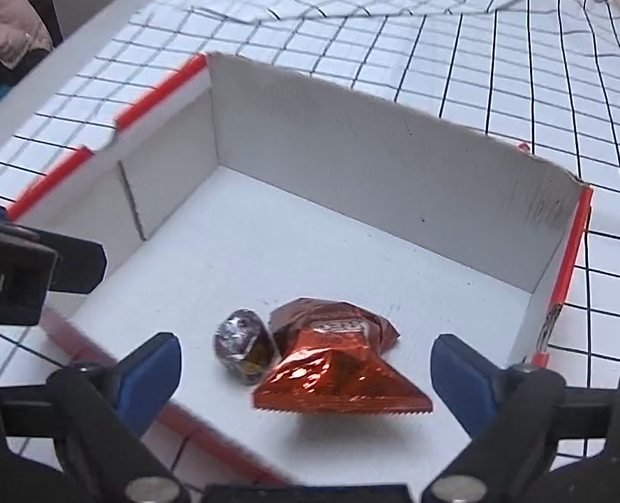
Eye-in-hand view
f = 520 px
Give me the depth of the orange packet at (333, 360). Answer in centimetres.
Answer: 25.1 centimetres
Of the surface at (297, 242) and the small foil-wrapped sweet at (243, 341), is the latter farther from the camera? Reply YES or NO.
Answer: NO
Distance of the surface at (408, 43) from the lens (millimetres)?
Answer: 582 millimetres
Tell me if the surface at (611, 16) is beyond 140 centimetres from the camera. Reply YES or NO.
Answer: NO
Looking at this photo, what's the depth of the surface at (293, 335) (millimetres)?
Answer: 271 millimetres
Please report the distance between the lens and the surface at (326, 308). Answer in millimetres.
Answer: 286 millimetres
